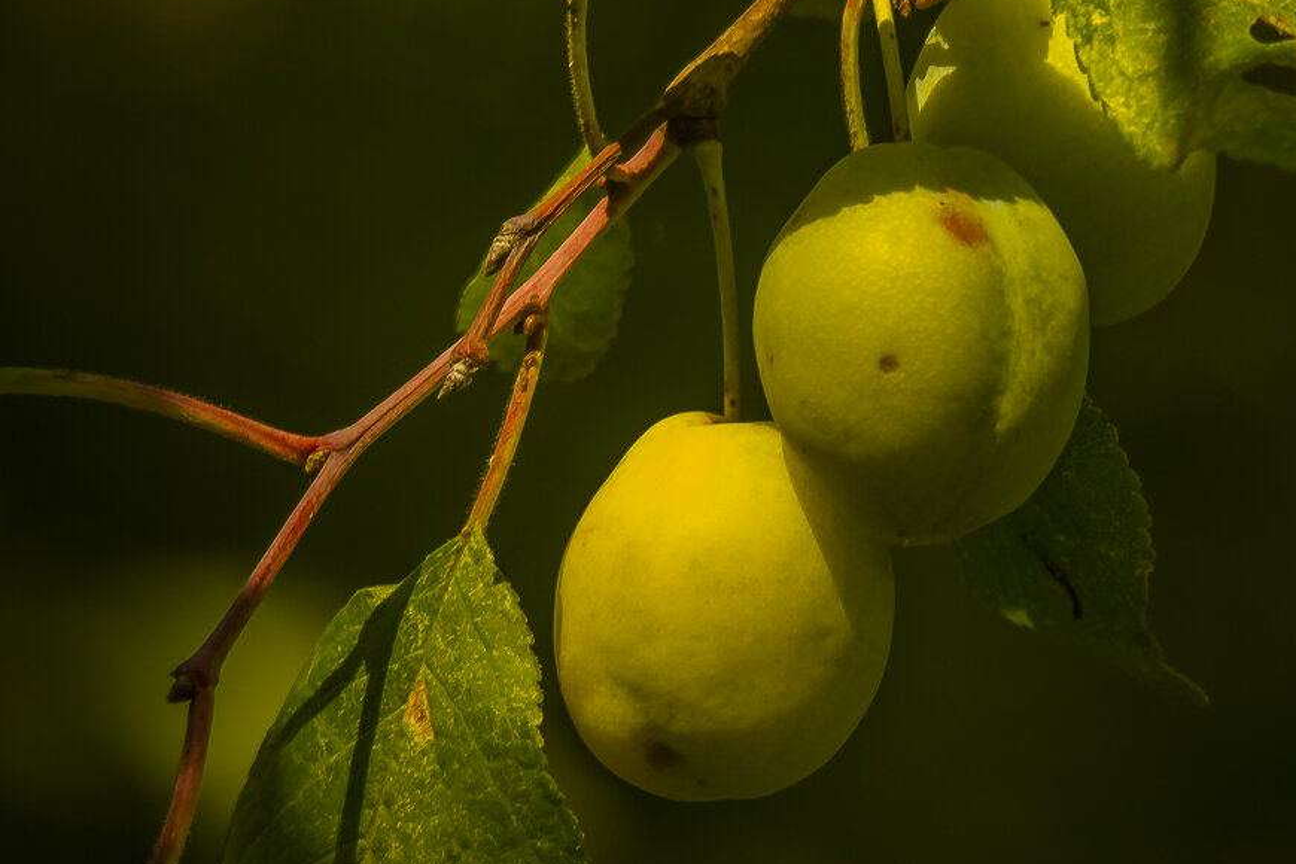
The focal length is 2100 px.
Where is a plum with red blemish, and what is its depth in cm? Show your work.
Location: (925, 337)
Edge pixels: (909, 143), (940, 541)
Apparent size = √((940 - 909)² + (541 - 143)²) = 399 px
True size ≈ 2.9 cm
Distance from the camera = focal length · true size / apparent size = 2100 · 2.9 / 399 = 15.3 cm
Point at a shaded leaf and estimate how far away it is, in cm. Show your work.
Location: (1079, 556)
Edge pixels: (1085, 401), (1123, 668)
Apparent size = √((1123 - 1085)² + (668 - 401)²) = 270 px
True size ≈ 2.4 cm
Distance from the camera = focal length · true size / apparent size = 2100 · 2.4 / 270 = 18.7 cm
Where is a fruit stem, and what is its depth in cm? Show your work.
Location: (726, 267)
Edge pixels: (709, 140), (739, 420)
Apparent size = √((739 - 709)² + (420 - 140)²) = 282 px
True size ≈ 2.4 cm
Distance from the camera = focal length · true size / apparent size = 2100 · 2.4 / 282 = 17.9 cm
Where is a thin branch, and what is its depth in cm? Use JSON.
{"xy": [538, 289], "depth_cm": 17.1}
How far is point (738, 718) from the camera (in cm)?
16.5
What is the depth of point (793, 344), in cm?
15.6
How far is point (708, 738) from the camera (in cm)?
16.5
